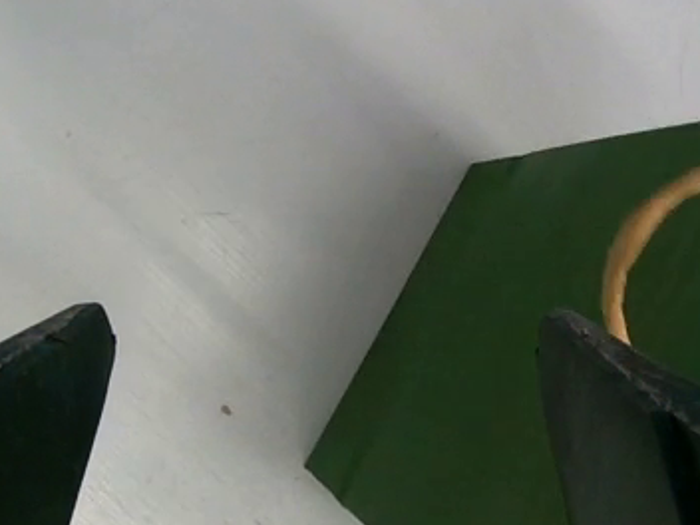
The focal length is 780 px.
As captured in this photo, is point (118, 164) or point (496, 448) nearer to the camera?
point (496, 448)

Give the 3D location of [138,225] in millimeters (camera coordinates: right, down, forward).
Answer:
(-113, -20, 415)

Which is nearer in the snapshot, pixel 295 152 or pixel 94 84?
pixel 94 84

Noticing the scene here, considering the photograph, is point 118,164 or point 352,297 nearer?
point 118,164

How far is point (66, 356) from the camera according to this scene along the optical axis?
0.423ft

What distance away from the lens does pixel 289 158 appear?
1.453 feet

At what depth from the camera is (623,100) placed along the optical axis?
524 mm

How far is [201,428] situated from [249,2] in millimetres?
237

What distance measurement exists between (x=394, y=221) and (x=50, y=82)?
0.205m

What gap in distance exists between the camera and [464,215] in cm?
44.9

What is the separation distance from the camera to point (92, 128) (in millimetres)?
405

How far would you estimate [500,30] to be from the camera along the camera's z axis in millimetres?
488

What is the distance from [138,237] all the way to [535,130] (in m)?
0.257

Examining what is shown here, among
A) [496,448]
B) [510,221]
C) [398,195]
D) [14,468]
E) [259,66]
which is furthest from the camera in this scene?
[398,195]

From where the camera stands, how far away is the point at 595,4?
0.513 meters

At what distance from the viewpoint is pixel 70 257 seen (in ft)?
1.326

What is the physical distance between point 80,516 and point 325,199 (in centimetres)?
21.5

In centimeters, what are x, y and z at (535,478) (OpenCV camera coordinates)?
(6.6, 7.6, 27.7)

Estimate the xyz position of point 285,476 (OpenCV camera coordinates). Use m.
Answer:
(-0.037, 0.122, 0.449)

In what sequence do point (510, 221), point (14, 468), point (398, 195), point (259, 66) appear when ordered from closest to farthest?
1. point (14, 468)
2. point (510, 221)
3. point (259, 66)
4. point (398, 195)

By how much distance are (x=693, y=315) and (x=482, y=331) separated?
127mm

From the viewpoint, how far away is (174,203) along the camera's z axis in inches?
16.59

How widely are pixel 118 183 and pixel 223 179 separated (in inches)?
2.21
